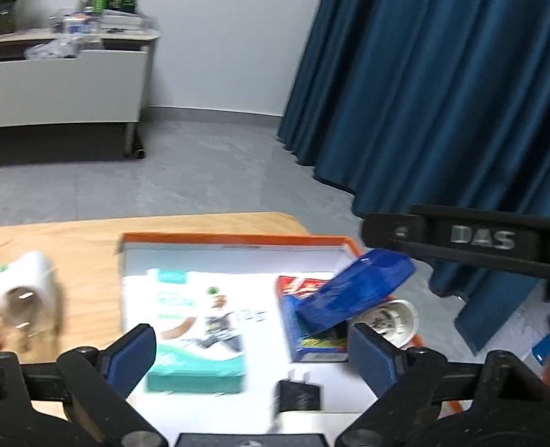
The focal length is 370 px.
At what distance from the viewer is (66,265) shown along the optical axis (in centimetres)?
30.8

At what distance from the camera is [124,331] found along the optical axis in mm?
273

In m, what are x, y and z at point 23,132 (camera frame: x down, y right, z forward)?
(-0.381, -0.995, 1.216)

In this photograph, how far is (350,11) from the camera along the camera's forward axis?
1270 mm

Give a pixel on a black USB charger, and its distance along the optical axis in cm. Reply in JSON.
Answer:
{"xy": [298, 395], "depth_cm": 24.5}

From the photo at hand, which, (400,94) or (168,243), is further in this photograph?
(400,94)

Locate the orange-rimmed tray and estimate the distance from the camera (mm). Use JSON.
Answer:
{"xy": [234, 242], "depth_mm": 339}

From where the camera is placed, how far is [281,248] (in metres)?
0.359

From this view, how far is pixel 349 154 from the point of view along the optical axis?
4.748 feet

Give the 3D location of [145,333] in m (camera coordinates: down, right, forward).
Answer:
(0.039, -0.046, 0.124)

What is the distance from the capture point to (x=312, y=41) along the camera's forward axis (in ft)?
4.879

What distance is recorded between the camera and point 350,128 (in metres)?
1.396

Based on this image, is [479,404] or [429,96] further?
[429,96]

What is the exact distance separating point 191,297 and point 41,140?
1294 mm

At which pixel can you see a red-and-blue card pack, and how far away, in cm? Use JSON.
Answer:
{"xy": [307, 323], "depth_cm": 30.6}

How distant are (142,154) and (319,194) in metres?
0.688

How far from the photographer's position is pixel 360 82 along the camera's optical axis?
4.273 ft

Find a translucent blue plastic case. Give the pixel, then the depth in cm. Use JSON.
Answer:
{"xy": [357, 293], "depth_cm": 25.7}

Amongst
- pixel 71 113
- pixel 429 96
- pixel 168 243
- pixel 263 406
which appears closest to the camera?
pixel 263 406

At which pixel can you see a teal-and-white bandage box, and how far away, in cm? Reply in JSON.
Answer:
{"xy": [197, 335], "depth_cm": 25.3}

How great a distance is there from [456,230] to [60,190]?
1.154m

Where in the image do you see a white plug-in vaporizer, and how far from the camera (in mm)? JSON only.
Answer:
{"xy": [20, 293], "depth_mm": 213}

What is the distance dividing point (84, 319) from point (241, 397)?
0.464 ft
